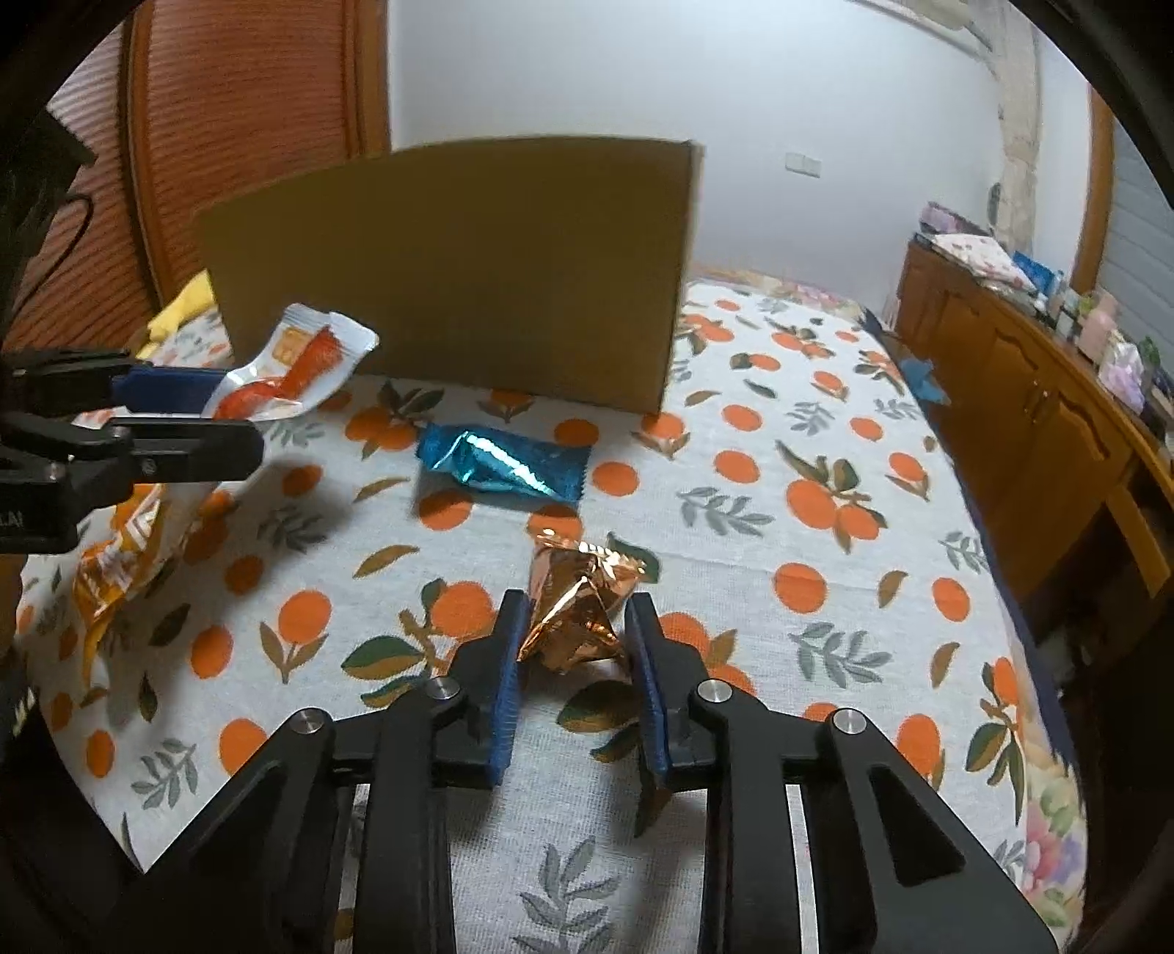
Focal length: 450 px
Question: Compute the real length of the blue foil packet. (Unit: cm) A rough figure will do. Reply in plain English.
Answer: My estimate is 7 cm.

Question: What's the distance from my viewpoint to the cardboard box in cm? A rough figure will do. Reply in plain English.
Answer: 17 cm.

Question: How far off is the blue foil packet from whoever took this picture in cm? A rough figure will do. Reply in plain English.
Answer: The camera is 16 cm from the blue foil packet.

